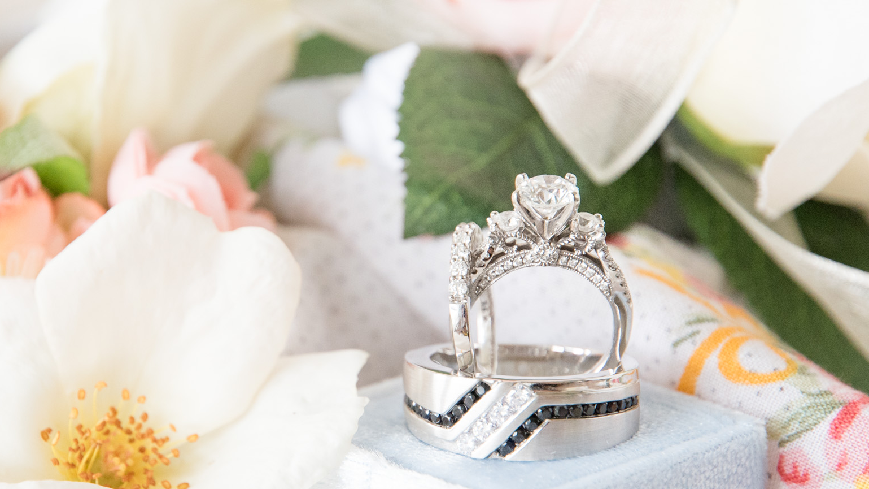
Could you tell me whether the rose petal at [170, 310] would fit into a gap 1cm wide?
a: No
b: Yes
a
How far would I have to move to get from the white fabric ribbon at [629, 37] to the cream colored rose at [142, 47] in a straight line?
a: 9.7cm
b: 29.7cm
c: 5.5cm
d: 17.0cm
c
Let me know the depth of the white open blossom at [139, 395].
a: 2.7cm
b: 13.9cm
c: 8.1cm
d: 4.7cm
b
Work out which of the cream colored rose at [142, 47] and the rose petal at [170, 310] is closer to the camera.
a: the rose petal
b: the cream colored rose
a
